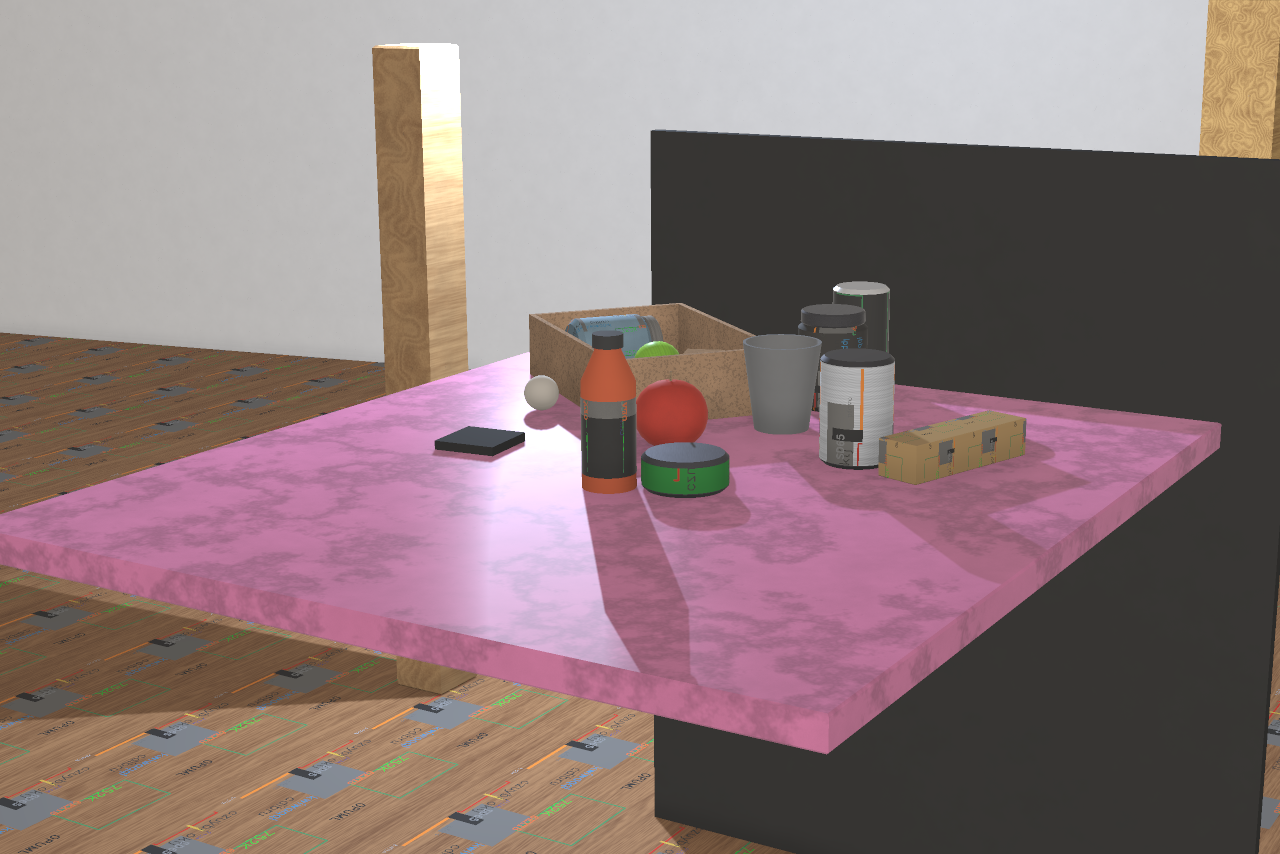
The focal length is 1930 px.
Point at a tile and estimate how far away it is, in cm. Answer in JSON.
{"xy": [480, 441], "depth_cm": 200.7}
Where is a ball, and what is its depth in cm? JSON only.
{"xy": [541, 392], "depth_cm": 216.0}
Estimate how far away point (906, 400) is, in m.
2.217
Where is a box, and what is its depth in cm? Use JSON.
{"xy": [951, 447], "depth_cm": 189.2}
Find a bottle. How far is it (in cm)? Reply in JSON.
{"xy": [608, 418], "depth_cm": 182.7}
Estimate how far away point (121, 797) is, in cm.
304.6
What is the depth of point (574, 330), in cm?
227.5
